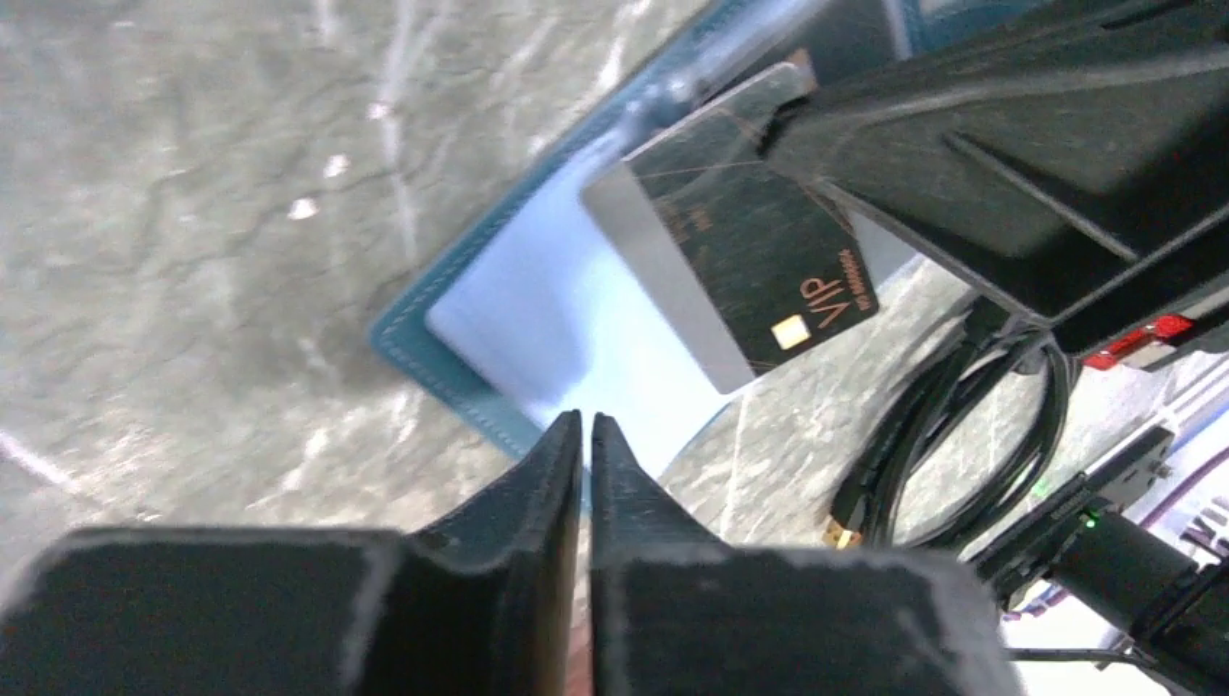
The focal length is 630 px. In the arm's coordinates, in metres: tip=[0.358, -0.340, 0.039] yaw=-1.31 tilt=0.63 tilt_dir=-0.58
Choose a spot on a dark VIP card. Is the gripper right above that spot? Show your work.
Dark VIP card: pixel (761, 235)
Spot straight below the gripper: (552, 385)
Error right in the picture ≈ 0.051 m
Error up in the picture ≈ 0.037 m
Picture right, in the arm's axes = (cos(yaw), sin(yaw)) = (cos(-1.31), sin(-1.31)) = (0.258, -0.966)
Picture up, in the arm's axes = (-sin(yaw), cos(yaw)) = (0.966, 0.258)
Move = error right × picture right + error up × picture up = 0.051 × (0.258, -0.966) + 0.037 × (0.966, 0.258) = (0.049, -0.040) m
Target = tip + move = (0.358, -0.340) + (0.049, -0.040) = (0.407, -0.380) m
Distance to move = √(0.049² + (-0.040)²) = 0.063 m
Lined up (within 0.02 m)? 0.063 ≥ 0.02, so no
